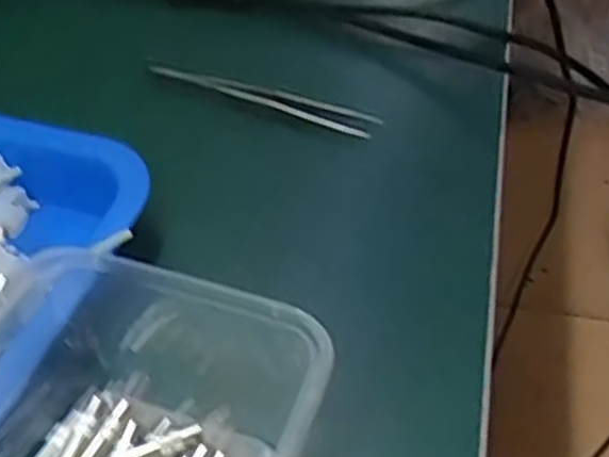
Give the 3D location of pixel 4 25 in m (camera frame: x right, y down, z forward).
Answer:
(-0.205, -0.139, 0.566)

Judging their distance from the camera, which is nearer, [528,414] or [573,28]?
[528,414]

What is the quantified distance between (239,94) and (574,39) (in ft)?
3.786

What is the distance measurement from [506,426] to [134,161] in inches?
36.52

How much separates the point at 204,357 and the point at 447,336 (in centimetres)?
28.6

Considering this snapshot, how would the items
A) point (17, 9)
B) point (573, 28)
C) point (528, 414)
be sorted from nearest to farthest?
point (17, 9) → point (528, 414) → point (573, 28)

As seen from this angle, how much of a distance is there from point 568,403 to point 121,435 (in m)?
1.018

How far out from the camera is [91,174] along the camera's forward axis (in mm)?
367

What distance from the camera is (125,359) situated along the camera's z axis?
13.08 inches

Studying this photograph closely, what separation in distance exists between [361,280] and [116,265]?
30.4cm

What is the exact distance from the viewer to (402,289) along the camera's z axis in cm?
56.6

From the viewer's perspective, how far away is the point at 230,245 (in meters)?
0.593

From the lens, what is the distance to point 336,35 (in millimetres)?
475

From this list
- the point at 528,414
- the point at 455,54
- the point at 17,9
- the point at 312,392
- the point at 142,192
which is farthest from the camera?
the point at 528,414

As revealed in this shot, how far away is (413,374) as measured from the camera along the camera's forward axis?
602mm

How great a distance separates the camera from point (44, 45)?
563mm

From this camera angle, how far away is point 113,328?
333 millimetres

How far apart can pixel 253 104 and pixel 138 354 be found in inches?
6.17

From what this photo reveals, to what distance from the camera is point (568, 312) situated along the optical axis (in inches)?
50.48

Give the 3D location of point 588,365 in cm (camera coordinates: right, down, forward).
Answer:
(40.6, 19.7, 124.3)

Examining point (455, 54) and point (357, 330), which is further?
point (357, 330)

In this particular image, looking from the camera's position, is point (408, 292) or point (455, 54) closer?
point (455, 54)

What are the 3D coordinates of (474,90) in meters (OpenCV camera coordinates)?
(0.087, -0.071, 0.439)
